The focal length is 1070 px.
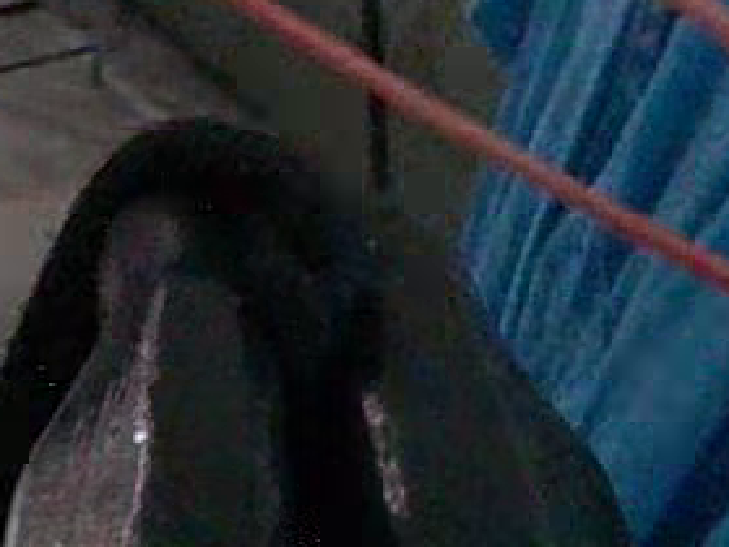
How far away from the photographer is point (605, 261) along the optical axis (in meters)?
0.544

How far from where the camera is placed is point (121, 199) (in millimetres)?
88

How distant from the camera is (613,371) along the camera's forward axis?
1.660 ft

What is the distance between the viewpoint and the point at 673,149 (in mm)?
505

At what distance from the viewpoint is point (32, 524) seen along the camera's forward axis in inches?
2.46

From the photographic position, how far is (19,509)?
65 millimetres

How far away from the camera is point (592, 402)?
52.1 cm

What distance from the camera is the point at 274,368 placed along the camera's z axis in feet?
0.229

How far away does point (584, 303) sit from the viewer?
557 mm
